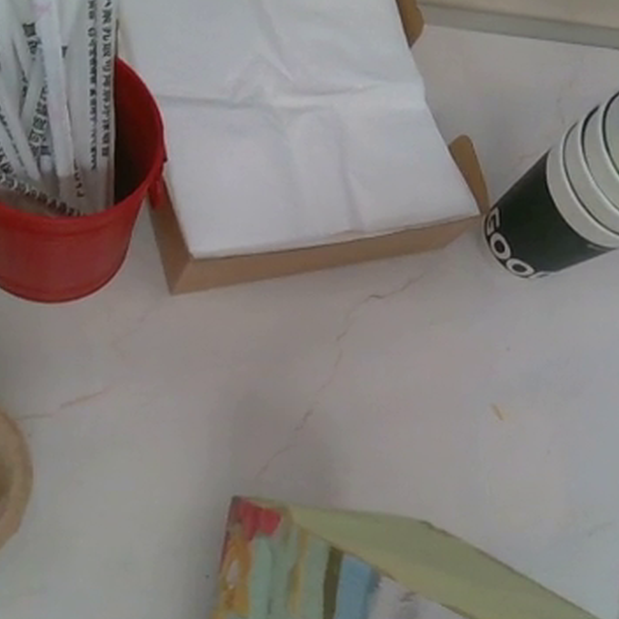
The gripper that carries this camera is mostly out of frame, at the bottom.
1. Figure out whether the red straw bucket located at (55,194) lies left or right of the hand.
left
2. Determine the axial distance between the fingertips and the red straw bucket located at (55,194).
roughly 10.9 in
